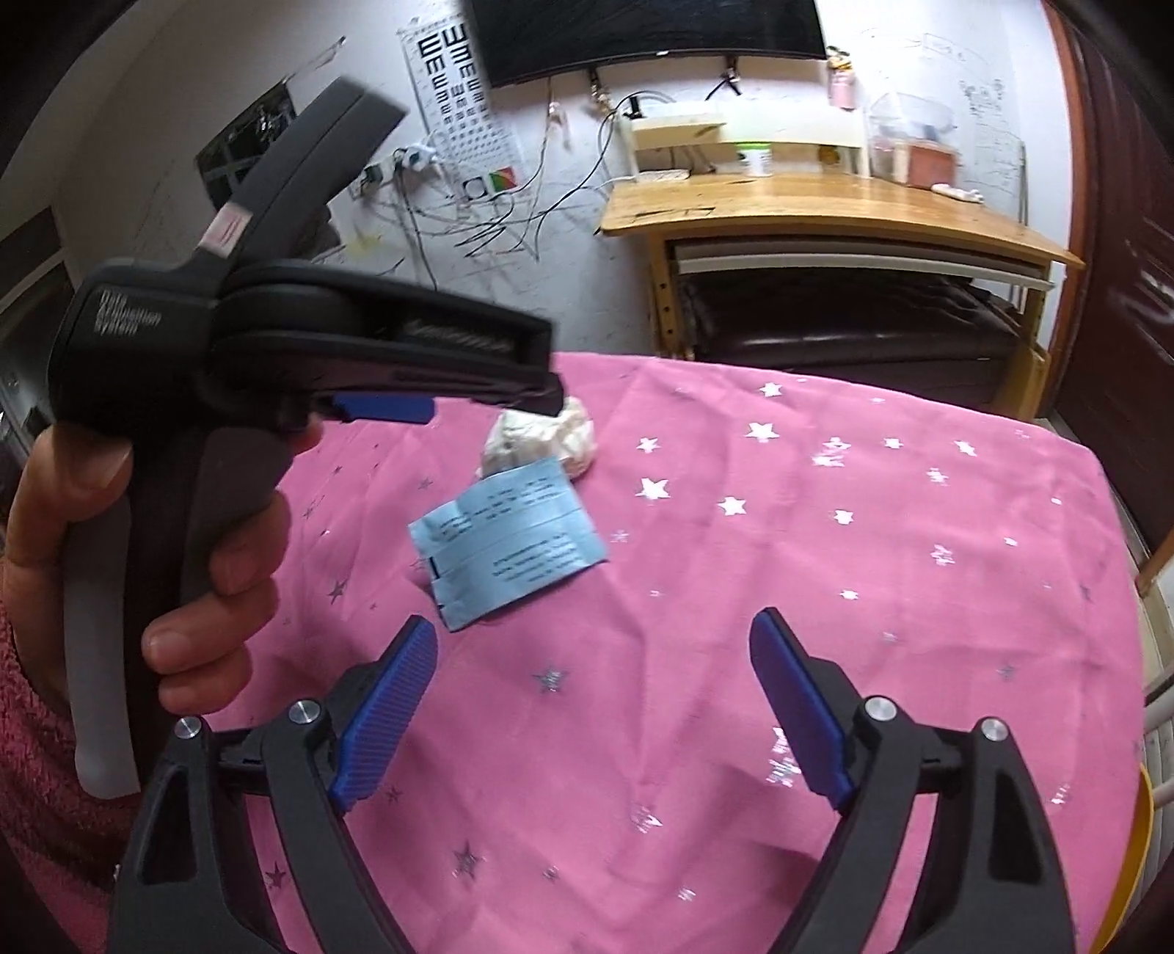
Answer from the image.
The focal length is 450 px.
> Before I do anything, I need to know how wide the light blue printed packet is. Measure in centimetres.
4.9
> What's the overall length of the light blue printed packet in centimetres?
7.0
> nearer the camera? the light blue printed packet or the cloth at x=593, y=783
cloth
